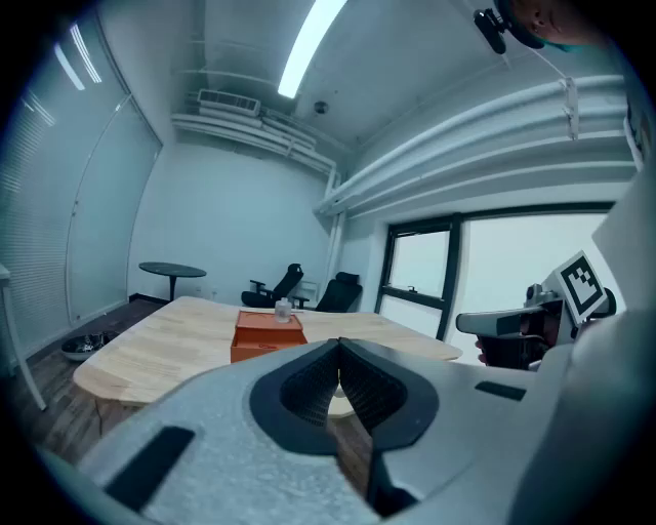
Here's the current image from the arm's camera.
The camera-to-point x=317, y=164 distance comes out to 2.31 meters.
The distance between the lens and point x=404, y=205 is 1.61 meters.
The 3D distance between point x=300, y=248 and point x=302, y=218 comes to 0.52 meters.
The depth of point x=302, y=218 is 2.58 meters.
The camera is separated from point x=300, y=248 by 2.58 meters.
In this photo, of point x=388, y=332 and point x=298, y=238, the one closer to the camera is point x=388, y=332.
